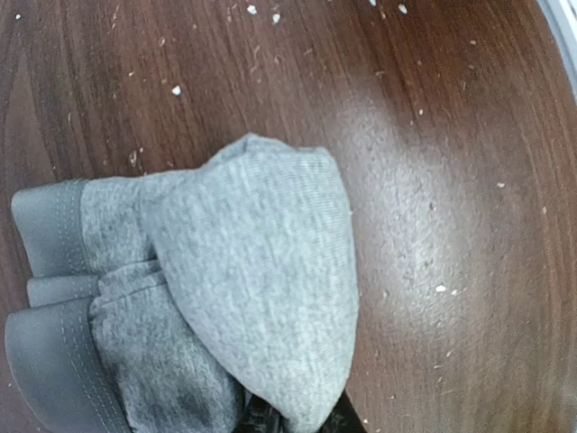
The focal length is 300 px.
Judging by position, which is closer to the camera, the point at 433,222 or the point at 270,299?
the point at 270,299

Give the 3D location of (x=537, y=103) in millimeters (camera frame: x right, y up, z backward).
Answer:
(119, 60, -108)

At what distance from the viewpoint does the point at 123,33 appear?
0.09 metres

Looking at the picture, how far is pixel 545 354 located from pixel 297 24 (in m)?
0.21

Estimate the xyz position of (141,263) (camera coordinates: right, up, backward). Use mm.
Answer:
(-42, -10, -76)

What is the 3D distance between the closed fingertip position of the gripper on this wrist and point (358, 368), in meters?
0.03

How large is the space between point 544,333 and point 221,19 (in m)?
0.21

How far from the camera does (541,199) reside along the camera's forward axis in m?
0.11

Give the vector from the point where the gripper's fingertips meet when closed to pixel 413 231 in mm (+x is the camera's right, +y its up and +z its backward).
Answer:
(42, 51, -13)

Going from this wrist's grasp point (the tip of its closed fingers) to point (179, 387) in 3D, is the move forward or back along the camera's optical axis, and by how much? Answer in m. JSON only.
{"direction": "back", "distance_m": 0.022}

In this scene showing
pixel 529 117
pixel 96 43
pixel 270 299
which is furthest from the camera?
pixel 529 117

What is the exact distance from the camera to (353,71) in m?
0.10

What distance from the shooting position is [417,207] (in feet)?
0.34

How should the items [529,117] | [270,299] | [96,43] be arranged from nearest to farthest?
[270,299] < [96,43] < [529,117]

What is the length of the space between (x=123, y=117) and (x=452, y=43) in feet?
0.44

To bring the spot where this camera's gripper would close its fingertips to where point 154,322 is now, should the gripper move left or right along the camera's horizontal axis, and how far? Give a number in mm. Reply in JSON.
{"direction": "left", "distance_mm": 38}

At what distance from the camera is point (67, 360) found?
67 mm

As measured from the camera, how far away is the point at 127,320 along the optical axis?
0.235 ft

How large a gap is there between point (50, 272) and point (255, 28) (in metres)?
0.11

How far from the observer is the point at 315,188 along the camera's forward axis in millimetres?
63

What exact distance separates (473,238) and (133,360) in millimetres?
127

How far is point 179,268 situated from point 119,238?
0.03 meters

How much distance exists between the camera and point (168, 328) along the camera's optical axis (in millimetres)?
71

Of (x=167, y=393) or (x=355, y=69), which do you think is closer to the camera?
(x=167, y=393)

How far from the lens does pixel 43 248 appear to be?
0.07 m

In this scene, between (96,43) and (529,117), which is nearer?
(96,43)

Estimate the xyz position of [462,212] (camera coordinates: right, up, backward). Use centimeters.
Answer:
(6.5, 0.5, -10.7)
